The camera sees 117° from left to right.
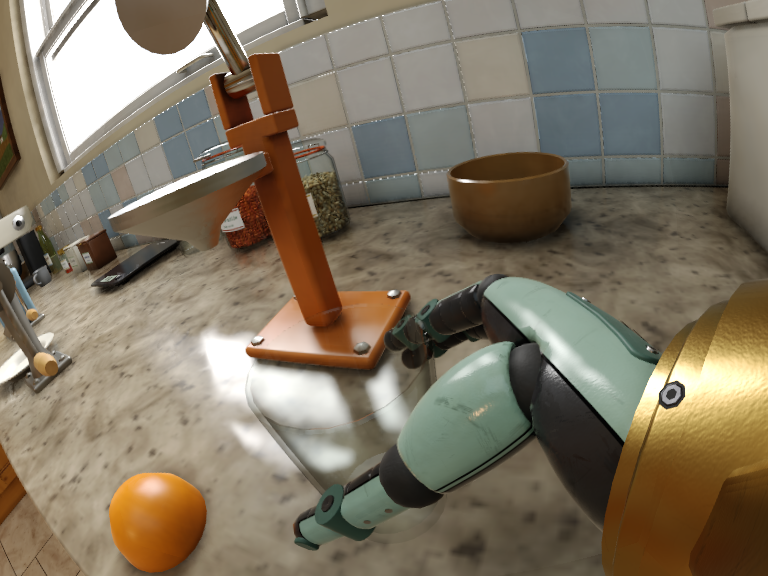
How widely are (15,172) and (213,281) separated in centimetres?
183.9

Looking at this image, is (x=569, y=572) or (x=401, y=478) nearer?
(x=401, y=478)

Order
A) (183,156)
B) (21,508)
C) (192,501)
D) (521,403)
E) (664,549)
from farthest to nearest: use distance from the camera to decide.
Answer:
(21,508) → (183,156) → (192,501) → (521,403) → (664,549)

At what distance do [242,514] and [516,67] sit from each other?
1.974 ft

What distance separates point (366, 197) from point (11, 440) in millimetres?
673

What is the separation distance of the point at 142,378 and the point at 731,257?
0.624 meters

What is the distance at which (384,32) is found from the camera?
49.6 centimetres

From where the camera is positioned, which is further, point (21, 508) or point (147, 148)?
point (21, 508)

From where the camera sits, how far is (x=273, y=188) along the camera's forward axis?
25.8 cm

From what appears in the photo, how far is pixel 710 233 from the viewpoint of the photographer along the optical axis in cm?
31.4

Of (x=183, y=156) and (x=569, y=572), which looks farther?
(x=183, y=156)

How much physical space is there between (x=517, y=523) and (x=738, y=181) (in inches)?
17.83

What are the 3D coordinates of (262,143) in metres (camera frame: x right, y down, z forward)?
(-0.085, -0.101, 0.241)

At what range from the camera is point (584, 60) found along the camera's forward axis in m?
0.419

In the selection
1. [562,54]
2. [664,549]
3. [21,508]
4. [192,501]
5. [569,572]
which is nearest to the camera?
[664,549]

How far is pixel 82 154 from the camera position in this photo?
98.1 cm

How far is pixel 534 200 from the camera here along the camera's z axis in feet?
1.188

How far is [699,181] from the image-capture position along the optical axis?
1.417 ft

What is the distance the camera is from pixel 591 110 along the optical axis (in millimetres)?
454

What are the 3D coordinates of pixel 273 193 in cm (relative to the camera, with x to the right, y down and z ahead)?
(-8.1, -6.9, 26.1)

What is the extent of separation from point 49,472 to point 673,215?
0.741 meters

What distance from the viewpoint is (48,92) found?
0.927 m

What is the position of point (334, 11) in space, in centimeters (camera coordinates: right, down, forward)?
(-8.2, -45.7, 50.2)
